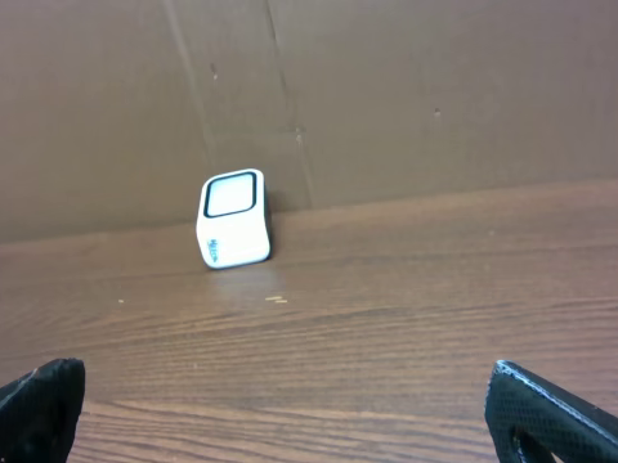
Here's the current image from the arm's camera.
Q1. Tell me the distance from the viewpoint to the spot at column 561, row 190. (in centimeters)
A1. 55.0

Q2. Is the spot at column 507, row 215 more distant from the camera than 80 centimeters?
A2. No

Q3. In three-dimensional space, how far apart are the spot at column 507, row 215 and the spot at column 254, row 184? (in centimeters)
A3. 32.1

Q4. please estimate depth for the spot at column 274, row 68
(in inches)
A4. 22.7

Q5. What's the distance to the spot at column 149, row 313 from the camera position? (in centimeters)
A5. 48.2

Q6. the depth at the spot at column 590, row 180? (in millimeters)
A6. 559

